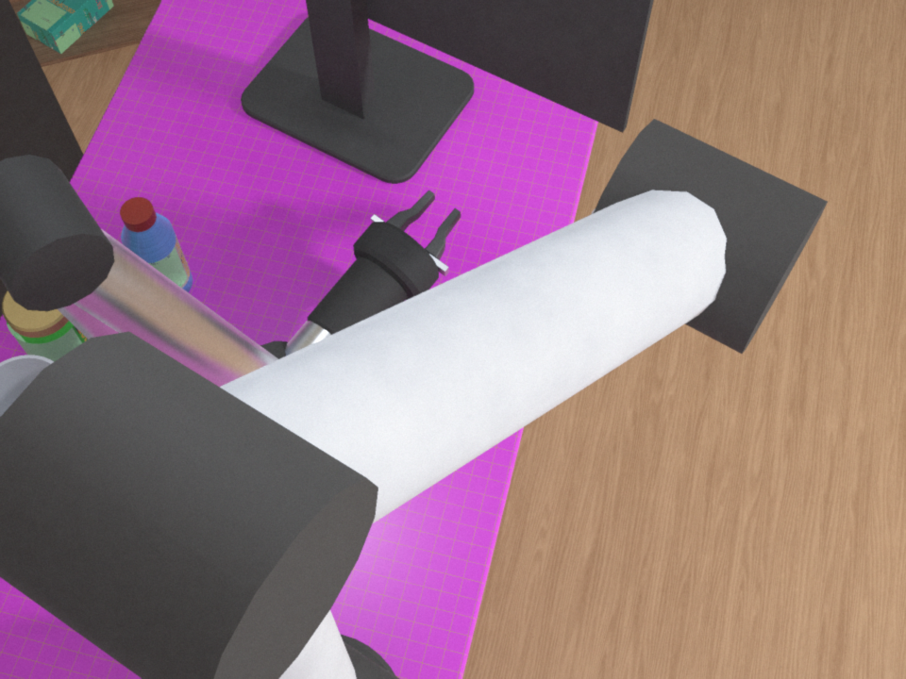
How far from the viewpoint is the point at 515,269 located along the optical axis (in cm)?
56.8

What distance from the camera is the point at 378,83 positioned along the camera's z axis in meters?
1.23

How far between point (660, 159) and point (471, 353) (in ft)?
0.78

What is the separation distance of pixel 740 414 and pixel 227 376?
4.246ft

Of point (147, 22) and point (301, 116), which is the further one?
point (147, 22)

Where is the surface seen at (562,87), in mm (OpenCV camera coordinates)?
(101, -234, 1030)

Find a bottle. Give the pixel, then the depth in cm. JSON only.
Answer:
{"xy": [154, 240], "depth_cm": 102.5}

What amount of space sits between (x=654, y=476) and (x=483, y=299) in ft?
4.79

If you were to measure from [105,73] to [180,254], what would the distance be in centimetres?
145.7

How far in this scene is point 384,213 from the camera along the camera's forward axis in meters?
1.16

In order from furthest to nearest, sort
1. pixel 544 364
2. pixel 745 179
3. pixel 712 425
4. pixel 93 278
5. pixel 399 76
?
1. pixel 712 425
2. pixel 399 76
3. pixel 93 278
4. pixel 745 179
5. pixel 544 364

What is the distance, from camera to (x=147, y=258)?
1.03 meters

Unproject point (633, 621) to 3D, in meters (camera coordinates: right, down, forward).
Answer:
(0.296, 0.461, 1.818)

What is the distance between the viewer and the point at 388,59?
1.24 metres

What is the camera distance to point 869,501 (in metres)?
1.91

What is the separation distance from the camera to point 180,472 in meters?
0.40

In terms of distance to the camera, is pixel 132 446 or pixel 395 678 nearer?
pixel 132 446

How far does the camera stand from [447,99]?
1.22m
